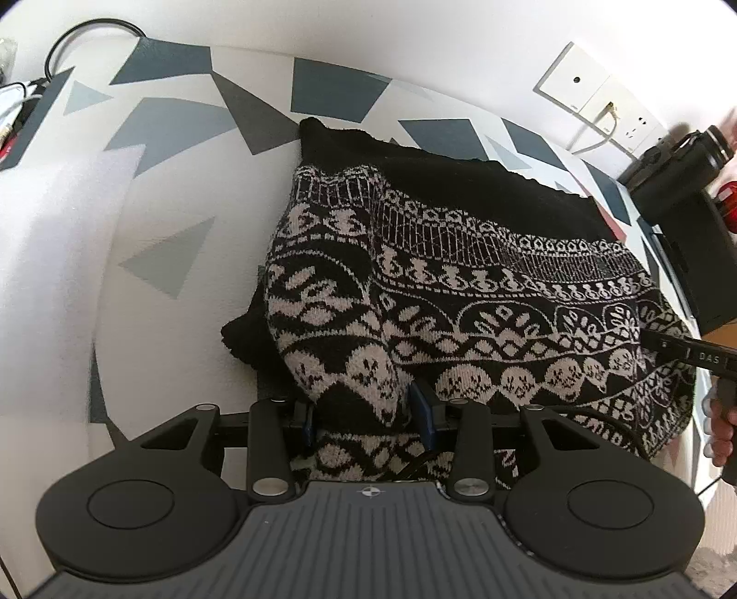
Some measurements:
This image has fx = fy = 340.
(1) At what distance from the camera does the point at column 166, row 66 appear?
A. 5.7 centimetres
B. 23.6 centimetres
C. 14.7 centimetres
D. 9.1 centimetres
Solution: B.
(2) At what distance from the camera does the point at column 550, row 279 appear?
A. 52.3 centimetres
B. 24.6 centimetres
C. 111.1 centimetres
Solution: B.
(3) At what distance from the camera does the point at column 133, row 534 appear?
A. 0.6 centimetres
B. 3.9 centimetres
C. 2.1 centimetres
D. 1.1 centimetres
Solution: B.
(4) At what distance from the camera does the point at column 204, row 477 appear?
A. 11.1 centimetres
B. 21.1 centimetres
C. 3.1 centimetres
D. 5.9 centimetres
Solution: D.
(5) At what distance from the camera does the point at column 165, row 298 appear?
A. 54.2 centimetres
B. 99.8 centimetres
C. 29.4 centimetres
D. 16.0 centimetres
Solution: D.
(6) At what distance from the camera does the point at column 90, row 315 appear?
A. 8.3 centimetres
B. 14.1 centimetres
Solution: B.
